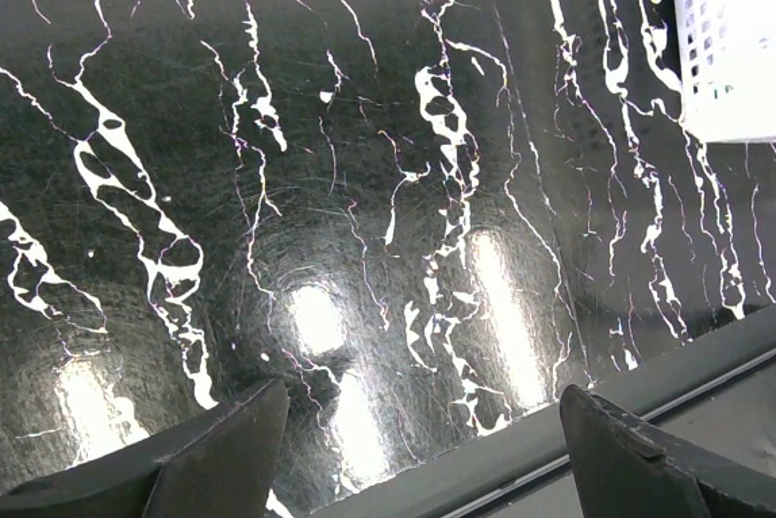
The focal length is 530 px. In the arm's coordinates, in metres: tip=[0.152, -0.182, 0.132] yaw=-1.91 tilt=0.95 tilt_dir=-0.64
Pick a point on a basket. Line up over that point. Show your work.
Basket: pixel (769, 66)
Spot straight below the gripper: (330, 372)
Offset right in the picture: about 0.252 m
Offset up in the picture: about 0.183 m
Picture right, in the arm's axes = (cos(yaw), sin(yaw)) = (cos(-1.91), sin(-1.91)) = (-0.333, -0.943)
Picture up, in the arm's axes = (-sin(yaw), cos(yaw)) = (0.943, -0.333)
Move = offset right * picture right + offset up * picture up = 0.252 * (-0.333, -0.943) + 0.183 * (0.943, -0.333) = (0.089, -0.299) m
Target = tip + move = (0.152, -0.182) + (0.089, -0.299) = (0.241, -0.481) m
Length of the move = sqrt(0.089^2 + (-0.299)^2) = 0.312 m
Lined up to begin with (within 0.02 m)? 0.312 >= 0.02, so no
